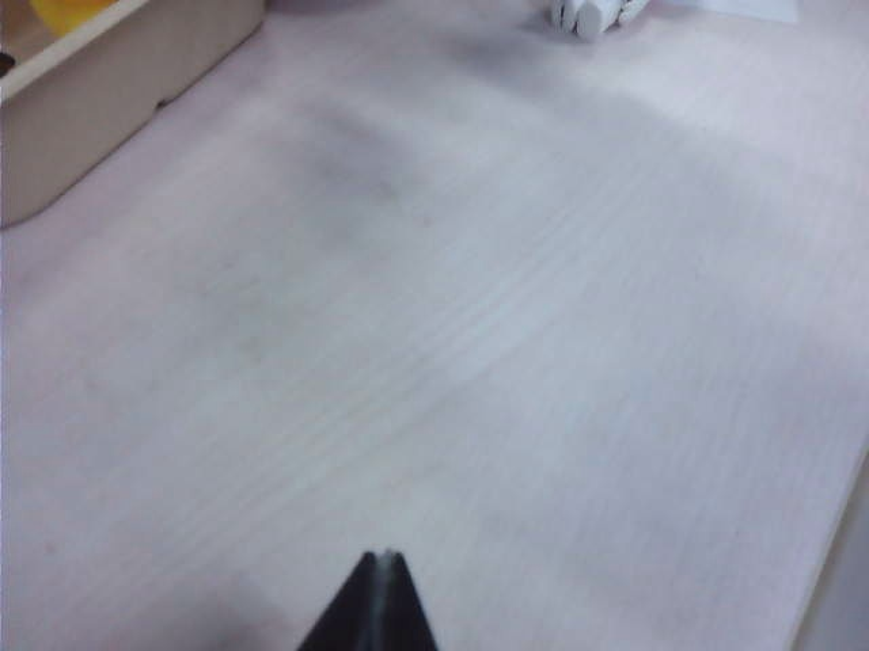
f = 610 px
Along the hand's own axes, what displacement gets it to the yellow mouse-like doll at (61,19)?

5.0 inches to the left, 2.7 inches up, 6.9 inches forward.

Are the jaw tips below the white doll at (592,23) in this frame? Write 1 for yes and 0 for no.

1.

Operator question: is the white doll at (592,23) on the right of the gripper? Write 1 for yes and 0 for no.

1

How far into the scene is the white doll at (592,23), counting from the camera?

9.5 inches.

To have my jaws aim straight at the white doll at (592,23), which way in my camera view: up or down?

Up.

